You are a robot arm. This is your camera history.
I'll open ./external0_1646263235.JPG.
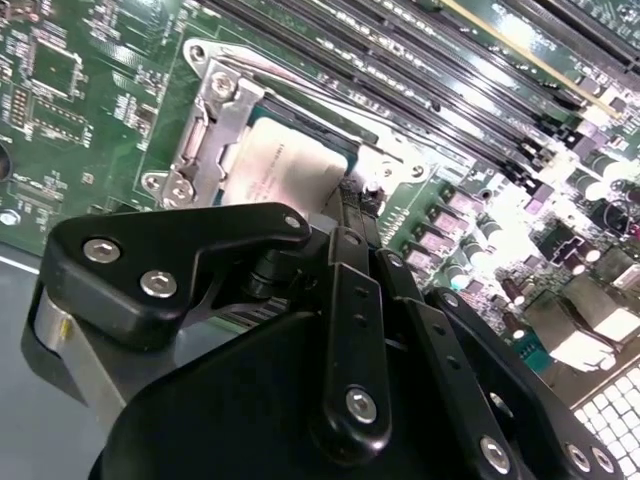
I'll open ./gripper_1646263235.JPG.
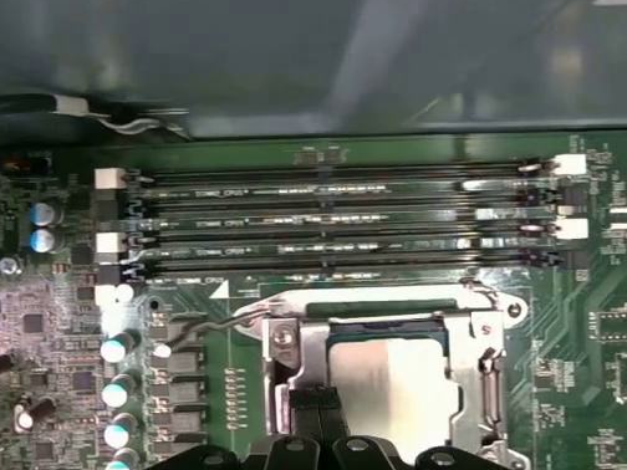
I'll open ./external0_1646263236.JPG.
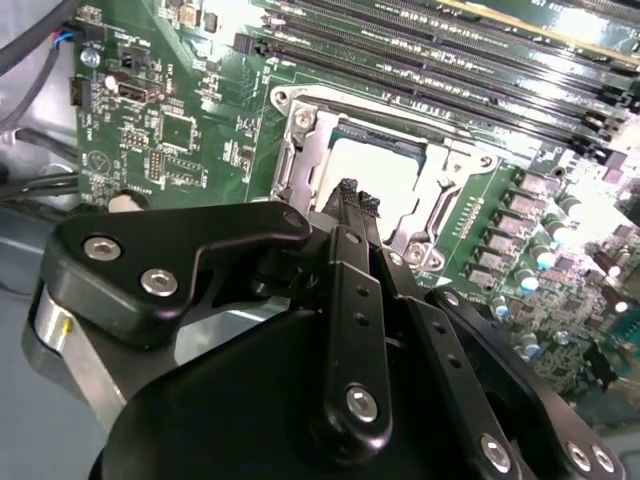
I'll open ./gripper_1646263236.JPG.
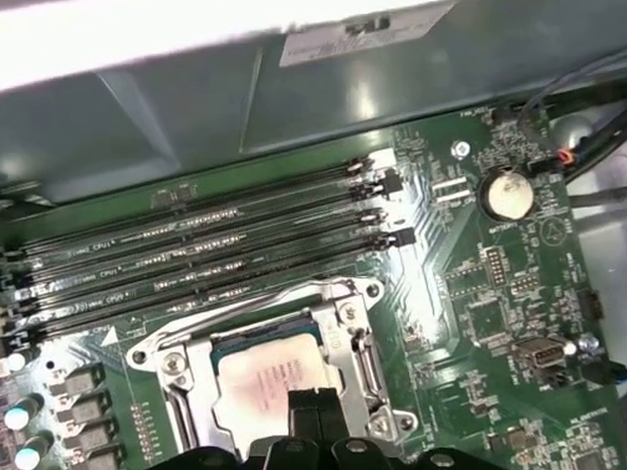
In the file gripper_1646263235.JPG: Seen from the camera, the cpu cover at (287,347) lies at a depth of 169 mm.
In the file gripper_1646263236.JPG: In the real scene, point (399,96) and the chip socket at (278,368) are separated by 107 mm, point to point.
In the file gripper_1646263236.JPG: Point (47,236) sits 177 mm from the camera.
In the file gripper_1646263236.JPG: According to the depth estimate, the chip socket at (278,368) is 187 mm from the camera.
